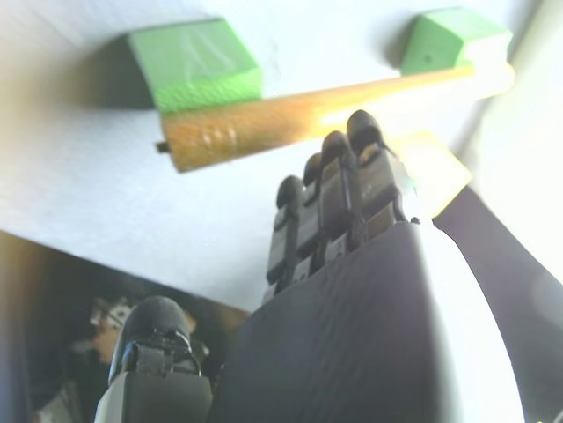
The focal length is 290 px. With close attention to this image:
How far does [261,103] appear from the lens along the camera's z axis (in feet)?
0.53

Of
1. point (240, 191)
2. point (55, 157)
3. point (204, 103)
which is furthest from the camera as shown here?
point (240, 191)

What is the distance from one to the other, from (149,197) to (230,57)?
17.9 centimetres

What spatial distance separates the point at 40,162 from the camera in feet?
0.68

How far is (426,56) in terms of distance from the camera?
0.26 meters

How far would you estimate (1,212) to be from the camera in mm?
224

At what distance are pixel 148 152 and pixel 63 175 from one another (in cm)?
6.5

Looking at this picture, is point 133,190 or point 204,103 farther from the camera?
point 133,190

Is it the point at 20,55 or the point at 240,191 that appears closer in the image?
the point at 20,55

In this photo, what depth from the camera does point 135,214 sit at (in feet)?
0.96

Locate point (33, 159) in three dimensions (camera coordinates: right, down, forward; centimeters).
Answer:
(-19.2, -4.7, 20.4)

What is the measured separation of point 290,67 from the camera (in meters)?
0.24

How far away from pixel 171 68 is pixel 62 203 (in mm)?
176

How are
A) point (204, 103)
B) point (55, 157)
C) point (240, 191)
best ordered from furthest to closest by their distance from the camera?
point (240, 191)
point (55, 157)
point (204, 103)

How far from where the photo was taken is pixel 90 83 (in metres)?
0.18

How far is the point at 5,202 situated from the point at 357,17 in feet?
1.02

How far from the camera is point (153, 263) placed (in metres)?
0.38

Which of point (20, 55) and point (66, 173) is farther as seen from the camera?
point (66, 173)

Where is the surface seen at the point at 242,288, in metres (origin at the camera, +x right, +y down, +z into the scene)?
(-0.122, 0.132, 0.601)

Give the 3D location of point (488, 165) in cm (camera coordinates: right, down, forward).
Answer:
(34.7, -11.1, 53.4)

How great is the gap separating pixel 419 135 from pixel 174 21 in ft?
1.17

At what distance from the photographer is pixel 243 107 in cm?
15.5

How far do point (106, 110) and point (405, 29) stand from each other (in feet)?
0.84
